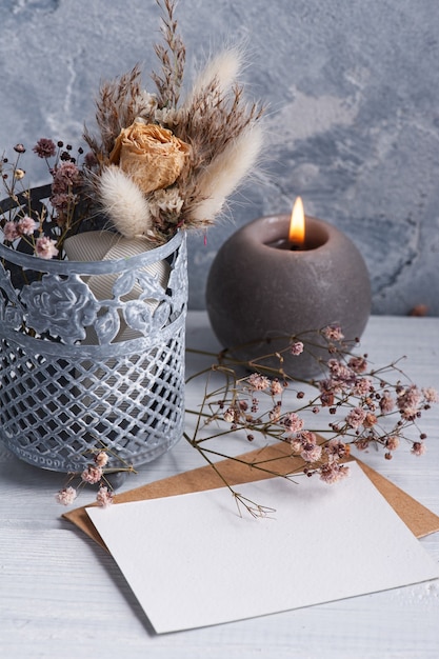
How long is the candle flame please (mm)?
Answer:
26 mm
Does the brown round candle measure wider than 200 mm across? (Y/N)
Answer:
N
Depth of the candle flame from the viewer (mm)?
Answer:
688 mm
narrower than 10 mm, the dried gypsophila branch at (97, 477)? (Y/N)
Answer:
N
